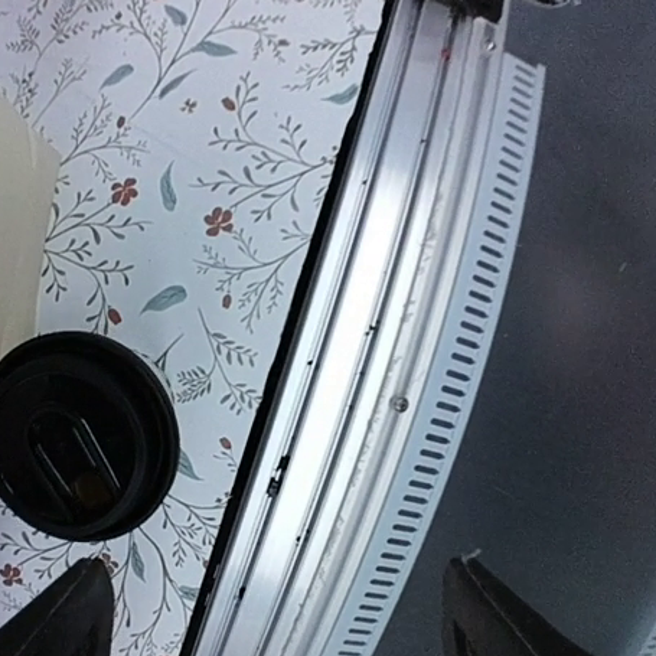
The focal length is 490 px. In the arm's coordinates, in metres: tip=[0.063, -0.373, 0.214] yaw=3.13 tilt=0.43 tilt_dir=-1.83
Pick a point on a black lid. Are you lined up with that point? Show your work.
Black lid: pixel (75, 424)
Going straight down, the gripper lands at: (240, 414)
Error right in the picture ≈ -0.067 m
Error up in the picture ≈ 0.018 m (as if seen from straight overhead; perspective puts the point's pixel below the landing spot)
Picture right, in the arm's axes = (cos(yaw), sin(yaw)) = (cos(3.13), sin(3.13)) = (-1.000, 0.012)
Picture up, in the arm's axes = (-sin(yaw), cos(yaw)) = (-0.012, -1.000)
Move = error right × picture right + error up × picture up = -0.067 × (-1.000, 0.012) + 0.018 × (-0.012, -1.000) = (0.067, -0.019) m
New position = tip + move = (0.063, -0.373) + (0.067, -0.019) = (0.130, -0.392) m
Length of the move = √(0.067² + (-0.019)²) = 0.070 m
Lined up (within 0.02 m)? 0.070 ≥ 0.02, so no
